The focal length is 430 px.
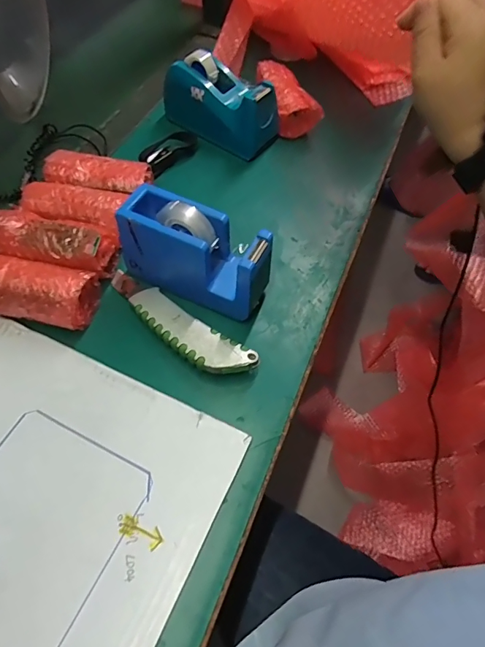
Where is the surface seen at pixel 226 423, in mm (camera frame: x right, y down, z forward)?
(-13, 79, 339)

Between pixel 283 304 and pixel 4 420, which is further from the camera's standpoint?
pixel 283 304

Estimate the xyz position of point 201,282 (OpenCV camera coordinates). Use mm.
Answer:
(-35, -35, 369)

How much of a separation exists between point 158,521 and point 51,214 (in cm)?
29.3

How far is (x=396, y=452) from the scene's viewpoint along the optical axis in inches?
40.46

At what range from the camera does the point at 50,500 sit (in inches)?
12.09

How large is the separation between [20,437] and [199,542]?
0.516ft

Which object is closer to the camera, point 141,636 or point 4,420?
point 141,636

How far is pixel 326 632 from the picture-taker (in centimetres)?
29.7

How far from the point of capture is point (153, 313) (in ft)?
1.232

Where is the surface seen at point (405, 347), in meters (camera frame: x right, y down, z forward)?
(0.458, 0.067, 1.198)

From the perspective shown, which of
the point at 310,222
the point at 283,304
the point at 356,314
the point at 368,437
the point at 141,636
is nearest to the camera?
the point at 141,636

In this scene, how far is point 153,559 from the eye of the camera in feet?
0.953

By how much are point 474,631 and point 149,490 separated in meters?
0.211

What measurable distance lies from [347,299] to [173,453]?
1.006 metres

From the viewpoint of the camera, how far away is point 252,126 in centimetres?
48.2

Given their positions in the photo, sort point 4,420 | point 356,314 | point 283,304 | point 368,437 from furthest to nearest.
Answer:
point 356,314 > point 368,437 > point 283,304 > point 4,420

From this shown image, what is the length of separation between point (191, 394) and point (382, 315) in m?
1.032

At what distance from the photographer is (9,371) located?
0.349m

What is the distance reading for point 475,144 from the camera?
0.330 m

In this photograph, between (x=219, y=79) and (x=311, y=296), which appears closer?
(x=311, y=296)

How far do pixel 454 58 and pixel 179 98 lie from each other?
0.307 metres

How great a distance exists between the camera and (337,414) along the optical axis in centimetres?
106.7
